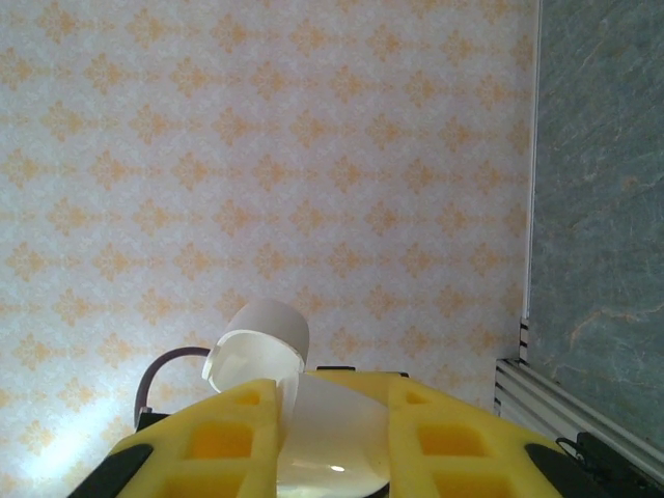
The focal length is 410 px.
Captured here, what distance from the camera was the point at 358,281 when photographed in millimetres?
686

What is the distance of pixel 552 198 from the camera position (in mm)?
574

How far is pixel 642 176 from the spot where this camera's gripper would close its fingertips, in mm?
479

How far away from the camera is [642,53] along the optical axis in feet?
1.396

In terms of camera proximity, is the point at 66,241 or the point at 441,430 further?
the point at 66,241

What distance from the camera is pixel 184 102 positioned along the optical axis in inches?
24.65

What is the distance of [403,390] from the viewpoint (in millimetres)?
82

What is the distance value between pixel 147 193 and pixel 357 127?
1.147 ft

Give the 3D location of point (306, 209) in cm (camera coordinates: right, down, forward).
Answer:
(-4.8, -6.0, 66.4)

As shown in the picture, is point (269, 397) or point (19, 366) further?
point (19, 366)

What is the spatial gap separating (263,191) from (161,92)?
215 mm

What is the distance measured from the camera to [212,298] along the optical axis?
0.658 meters

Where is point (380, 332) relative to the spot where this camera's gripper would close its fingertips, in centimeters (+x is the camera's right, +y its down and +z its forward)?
(7.5, 11.4, 60.5)

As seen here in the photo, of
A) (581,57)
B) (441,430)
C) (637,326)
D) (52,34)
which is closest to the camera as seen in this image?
(441,430)

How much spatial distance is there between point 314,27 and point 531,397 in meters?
0.674

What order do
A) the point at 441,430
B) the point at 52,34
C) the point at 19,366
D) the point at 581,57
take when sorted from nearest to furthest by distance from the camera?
the point at 441,430 < the point at 581,57 < the point at 52,34 < the point at 19,366

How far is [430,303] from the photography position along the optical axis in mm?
706

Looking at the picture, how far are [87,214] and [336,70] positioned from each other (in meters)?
0.453

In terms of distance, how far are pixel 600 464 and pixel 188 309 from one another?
587mm

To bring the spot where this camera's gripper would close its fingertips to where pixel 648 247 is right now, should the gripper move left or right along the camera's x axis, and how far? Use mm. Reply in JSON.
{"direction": "right", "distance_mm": 327}

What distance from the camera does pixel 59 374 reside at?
2.112ft

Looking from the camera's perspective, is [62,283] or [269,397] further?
[62,283]

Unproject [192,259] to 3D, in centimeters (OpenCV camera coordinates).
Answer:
(-23.0, 2.3, 64.9)

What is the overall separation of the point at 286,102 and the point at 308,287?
0.992 ft

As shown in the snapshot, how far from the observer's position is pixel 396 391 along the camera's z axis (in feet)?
0.271

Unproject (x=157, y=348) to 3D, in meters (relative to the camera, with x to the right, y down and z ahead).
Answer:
(-0.291, 0.166, 0.655)

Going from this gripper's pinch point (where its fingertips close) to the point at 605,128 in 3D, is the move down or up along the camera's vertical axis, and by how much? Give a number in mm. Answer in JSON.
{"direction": "up", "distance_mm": 174}
